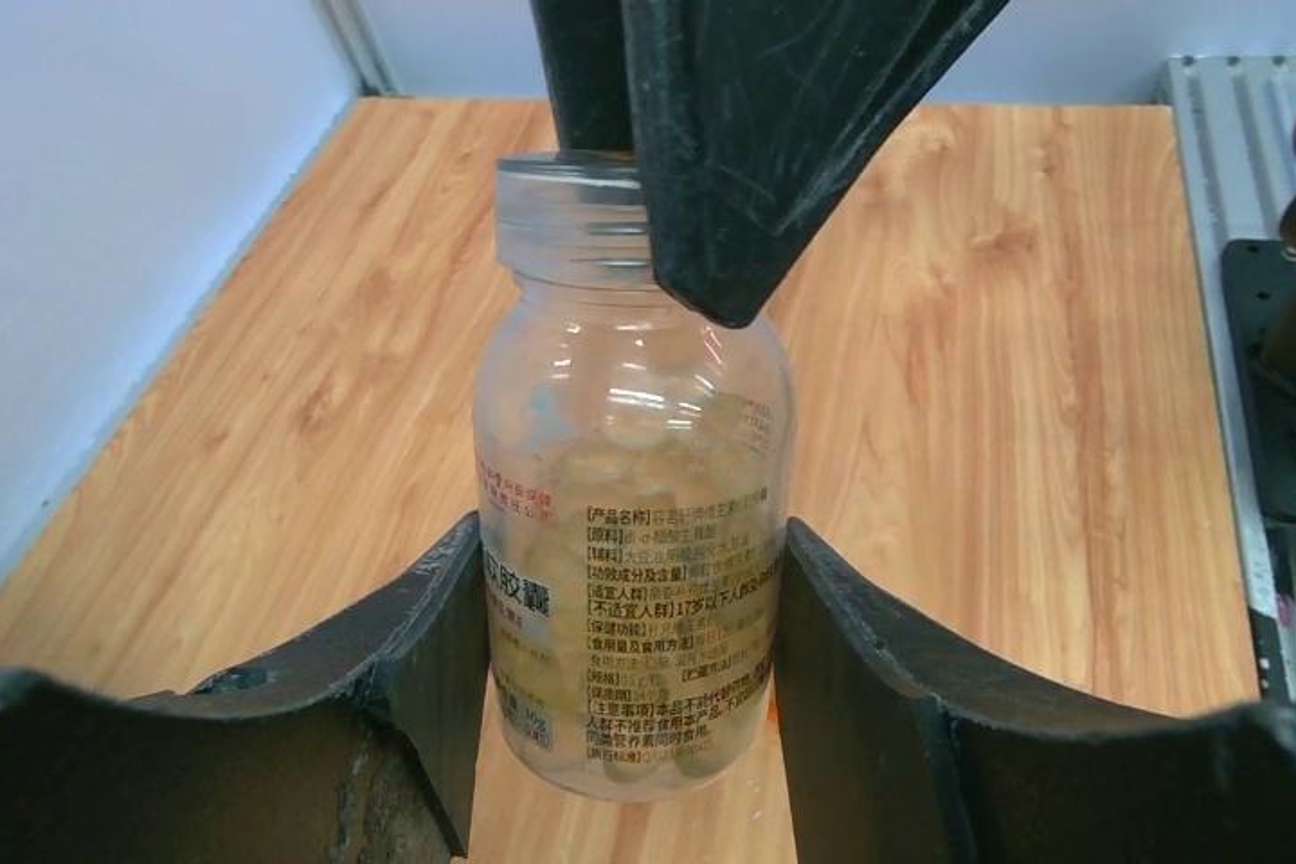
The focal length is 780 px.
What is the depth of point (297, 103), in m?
0.725
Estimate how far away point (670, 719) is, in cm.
11.5
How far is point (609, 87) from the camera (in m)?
0.120
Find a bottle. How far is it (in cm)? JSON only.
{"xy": [629, 396], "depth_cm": 10.2}
